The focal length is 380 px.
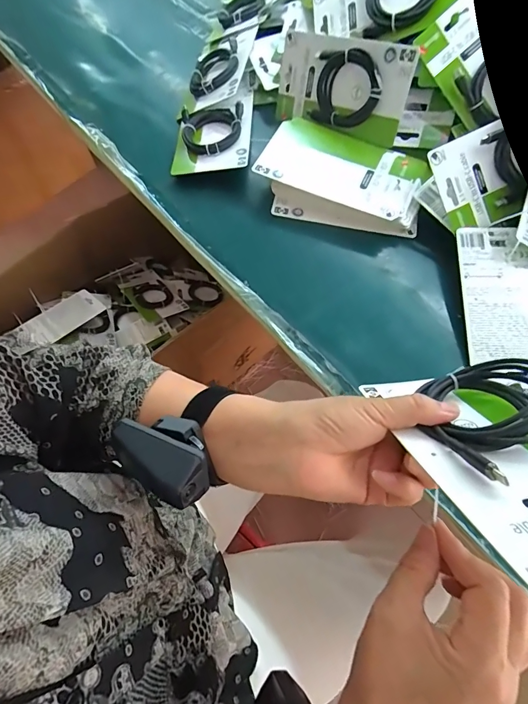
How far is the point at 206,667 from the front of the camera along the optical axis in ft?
0.899

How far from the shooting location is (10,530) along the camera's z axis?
0.608 feet

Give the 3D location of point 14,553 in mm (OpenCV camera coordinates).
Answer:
(-113, 91, 172)

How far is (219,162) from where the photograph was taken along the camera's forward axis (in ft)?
1.609

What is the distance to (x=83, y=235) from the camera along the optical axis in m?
0.861

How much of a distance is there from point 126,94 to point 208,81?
12.8 centimetres

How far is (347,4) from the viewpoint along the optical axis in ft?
1.578

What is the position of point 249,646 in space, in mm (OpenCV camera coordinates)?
(-14, 283, 366)

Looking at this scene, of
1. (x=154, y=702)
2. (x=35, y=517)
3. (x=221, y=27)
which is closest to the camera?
(x=35, y=517)

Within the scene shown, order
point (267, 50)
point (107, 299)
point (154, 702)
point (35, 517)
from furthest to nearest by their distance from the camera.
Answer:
point (107, 299), point (267, 50), point (154, 702), point (35, 517)

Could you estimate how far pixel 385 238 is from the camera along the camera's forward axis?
475mm

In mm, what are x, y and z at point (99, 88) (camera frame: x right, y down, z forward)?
(-245, -390, 564)

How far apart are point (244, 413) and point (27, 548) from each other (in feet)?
0.453

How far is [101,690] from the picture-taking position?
0.193m

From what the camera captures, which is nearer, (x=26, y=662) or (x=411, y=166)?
(x=26, y=662)

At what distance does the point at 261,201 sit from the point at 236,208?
3.3 centimetres

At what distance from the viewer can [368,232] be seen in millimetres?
477

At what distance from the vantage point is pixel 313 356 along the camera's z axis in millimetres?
401

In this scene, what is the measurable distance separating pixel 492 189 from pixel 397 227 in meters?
0.108

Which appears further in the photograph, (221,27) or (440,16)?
(221,27)

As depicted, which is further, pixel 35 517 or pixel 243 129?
pixel 243 129

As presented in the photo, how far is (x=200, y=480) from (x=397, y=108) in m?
0.479

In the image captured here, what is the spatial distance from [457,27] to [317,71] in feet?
0.529
